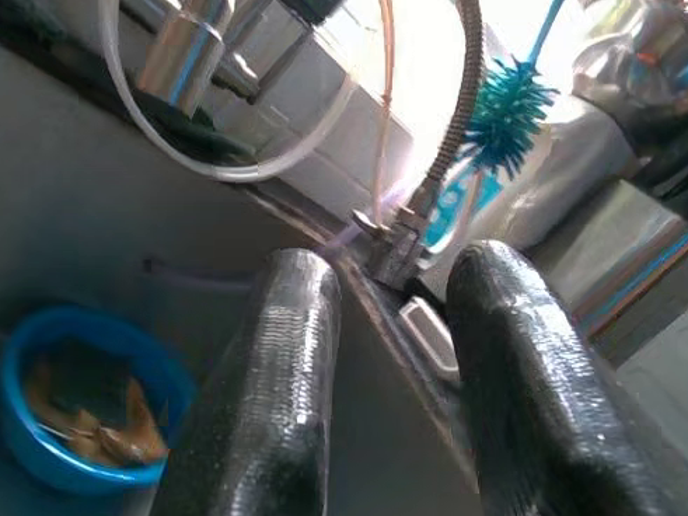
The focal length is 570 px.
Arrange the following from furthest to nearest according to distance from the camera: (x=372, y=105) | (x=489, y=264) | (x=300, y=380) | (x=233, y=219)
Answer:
(x=372, y=105) → (x=233, y=219) → (x=489, y=264) → (x=300, y=380)

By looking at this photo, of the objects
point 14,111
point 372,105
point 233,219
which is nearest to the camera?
point 14,111

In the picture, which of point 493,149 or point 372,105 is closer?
point 493,149

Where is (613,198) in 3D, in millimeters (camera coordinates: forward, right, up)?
(475, 236, 53)

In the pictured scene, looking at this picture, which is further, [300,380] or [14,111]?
[14,111]

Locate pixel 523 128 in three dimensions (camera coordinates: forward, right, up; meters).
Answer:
(0.380, 0.126, 0.091)

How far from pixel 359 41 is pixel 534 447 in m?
0.487

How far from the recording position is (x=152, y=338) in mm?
482

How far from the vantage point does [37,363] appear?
41.9cm

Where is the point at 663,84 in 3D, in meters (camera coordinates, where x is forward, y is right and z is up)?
(0.456, 0.273, 0.148)

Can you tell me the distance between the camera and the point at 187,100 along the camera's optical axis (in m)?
0.203

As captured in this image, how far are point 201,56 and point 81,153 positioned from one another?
0.224 meters

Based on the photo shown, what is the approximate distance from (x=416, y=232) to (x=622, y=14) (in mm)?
292

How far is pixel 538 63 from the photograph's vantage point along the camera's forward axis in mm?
390

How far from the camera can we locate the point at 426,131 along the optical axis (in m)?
0.577

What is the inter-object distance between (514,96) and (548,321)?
341 mm

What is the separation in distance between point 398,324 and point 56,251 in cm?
27.6

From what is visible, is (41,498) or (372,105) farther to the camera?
(372,105)

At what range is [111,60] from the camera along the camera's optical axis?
0.343 m

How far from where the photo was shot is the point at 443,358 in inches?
17.77

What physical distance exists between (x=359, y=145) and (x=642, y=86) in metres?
0.258

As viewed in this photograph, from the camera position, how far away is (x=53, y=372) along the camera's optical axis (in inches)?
16.70

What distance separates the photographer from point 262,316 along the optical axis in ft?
0.239
